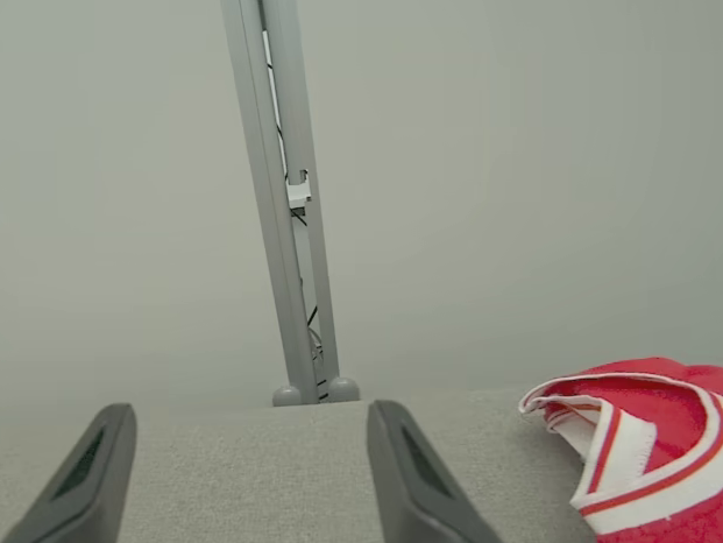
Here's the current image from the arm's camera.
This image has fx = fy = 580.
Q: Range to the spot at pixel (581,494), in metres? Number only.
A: 0.247
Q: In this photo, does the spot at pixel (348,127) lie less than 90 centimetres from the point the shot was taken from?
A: Yes
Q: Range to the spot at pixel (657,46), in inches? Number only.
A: 23.4
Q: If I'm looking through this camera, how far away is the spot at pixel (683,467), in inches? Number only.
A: 9.7
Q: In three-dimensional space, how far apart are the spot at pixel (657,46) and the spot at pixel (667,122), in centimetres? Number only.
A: 7.1
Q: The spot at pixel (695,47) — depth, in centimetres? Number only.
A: 59.6
